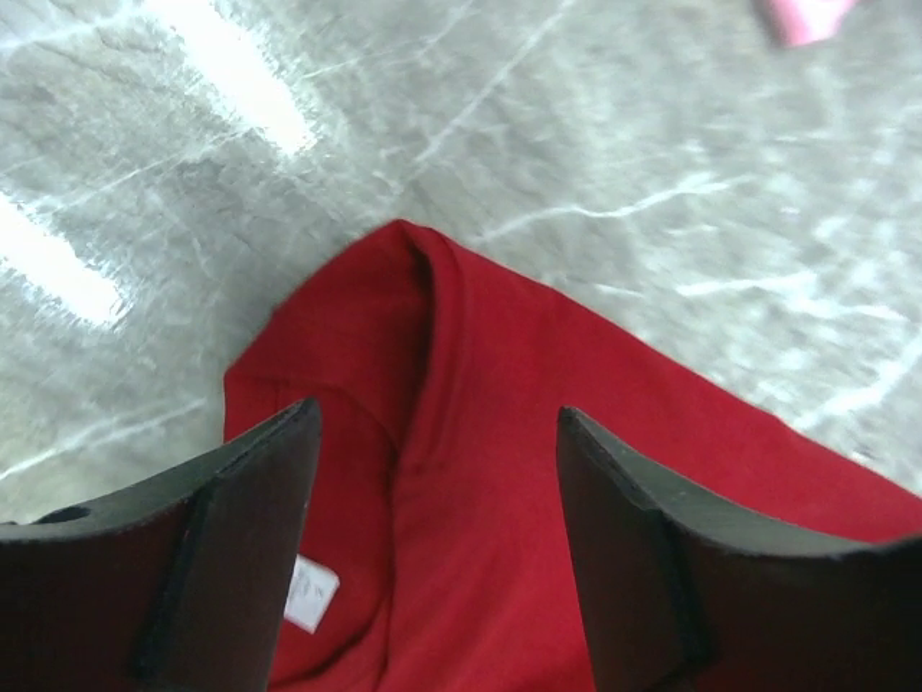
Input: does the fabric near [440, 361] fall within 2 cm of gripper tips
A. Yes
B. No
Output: B
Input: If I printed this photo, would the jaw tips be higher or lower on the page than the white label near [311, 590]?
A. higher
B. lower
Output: A
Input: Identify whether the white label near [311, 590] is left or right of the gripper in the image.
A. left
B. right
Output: A
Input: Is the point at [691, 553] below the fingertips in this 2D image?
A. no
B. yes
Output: B
